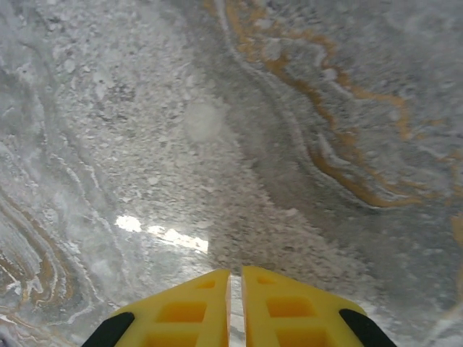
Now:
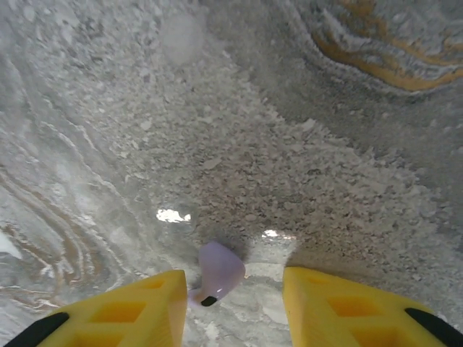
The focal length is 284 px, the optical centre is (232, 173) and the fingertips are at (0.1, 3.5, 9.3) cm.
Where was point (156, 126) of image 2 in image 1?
[162, 184]
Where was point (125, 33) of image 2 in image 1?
[153, 105]
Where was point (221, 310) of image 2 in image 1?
out of view
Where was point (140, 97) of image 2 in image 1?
[154, 157]
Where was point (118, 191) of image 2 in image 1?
[111, 228]
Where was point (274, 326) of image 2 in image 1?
out of view
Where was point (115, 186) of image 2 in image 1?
[110, 224]
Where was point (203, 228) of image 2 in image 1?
[184, 275]
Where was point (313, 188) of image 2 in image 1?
[286, 261]
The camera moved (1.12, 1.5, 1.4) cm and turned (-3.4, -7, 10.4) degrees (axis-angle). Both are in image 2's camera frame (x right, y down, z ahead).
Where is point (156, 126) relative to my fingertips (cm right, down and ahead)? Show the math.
Same point in image 1: (162, 184)
Lens distortion: small
Without the rotation = (162, 184) rotated by (3.4, 7, -10.4) degrees = (199, 176)
Shift in y = 176 - 126 = 50 px
Pixels from centre = 176 - 173 = 3 px
Depth = (focal length · move down - pixels from centre · move ahead) / shift = (284 · 1.5 - 3 · 1.4) / 50 = (426 - 4.2) / 50 = 421.8 / 50 = 8.4 cm
Right of the camera = (x - centre x) · depth / focal length = (156 - 232) · 8.4 / 284 = -2.2 cm
Down from the camera = (y - centre y) · depth / focal length = (126 - 173) · 8.4 / 284 = -1.4 cm
From the fingertips = (right, down, depth) - fingertips = (-2.2, -1.4, 8.4) - (0.1, 3.5, 9.3) = (-2.3, -4.9, -0.9) cm
Between the fingers? no
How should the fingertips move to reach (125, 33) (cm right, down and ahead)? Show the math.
Same point in image 1: (153, 105)
Lens distortion: small
Without the rotation = (153, 105) rotated by (3.4, 7, -10.4) degrees = (176, 101)
Shift in y = 101 - 33 = 68 px
Pixels from centre = 101 - 173 = -72 px
Depth = (focal length · move down - pixels from centre · move ahead) / shift = (284 · 1.5 - (-72) · 1.4) / 68 = (426 - (-100.8)) / 68 = 526.8 / 68 = 7.7 cm
Right of the camera = (x - centre x) · depth / focal length = (125 - 232) · 7.7 / 284 = -2.9 cm
Down from the camera = (y - centre y) · depth / focal length = (33 - 173) · 7.7 / 284 = -3.8 cm
From the fingertips = (right, down, depth) - fingertips = (-2.9, -3.8, 7.7) - (0.1, 3.5, 9.3) = (-3.0, -7.3, -1.6) cm
Between the fingers? no
